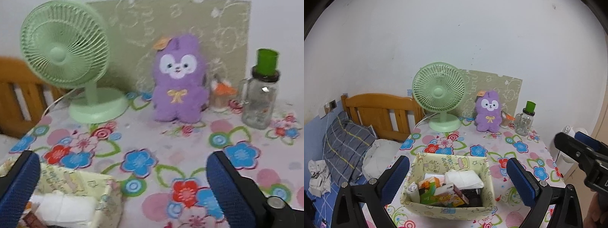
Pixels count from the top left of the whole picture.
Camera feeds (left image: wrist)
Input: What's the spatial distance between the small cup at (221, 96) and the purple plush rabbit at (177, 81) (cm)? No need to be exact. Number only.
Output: 13
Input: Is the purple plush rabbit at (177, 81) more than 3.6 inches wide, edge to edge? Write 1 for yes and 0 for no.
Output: 1
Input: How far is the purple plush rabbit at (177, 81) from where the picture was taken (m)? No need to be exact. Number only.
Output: 0.55
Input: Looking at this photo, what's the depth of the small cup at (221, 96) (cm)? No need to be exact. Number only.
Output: 56
